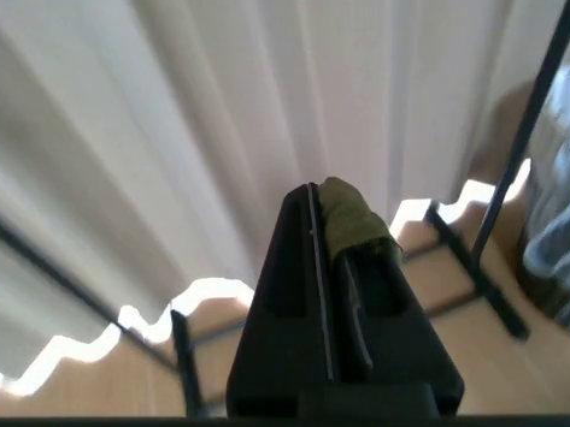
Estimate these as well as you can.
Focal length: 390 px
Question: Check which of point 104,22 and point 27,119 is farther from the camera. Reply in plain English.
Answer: Point 27,119 lies farther out.

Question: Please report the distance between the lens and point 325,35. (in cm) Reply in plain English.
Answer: Looks like 58.7 centimetres.

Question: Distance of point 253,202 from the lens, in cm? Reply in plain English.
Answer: Somewhere near 80.7 centimetres.

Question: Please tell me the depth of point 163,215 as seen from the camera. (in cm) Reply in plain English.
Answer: Close to 79.8 centimetres.

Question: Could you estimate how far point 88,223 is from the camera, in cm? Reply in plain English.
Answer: Maybe 70.7 centimetres.

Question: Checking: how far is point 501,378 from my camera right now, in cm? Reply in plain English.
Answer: It's roughly 82.0 centimetres from the lens.

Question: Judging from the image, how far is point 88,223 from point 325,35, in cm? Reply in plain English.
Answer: Somewhere around 51.5 centimetres.

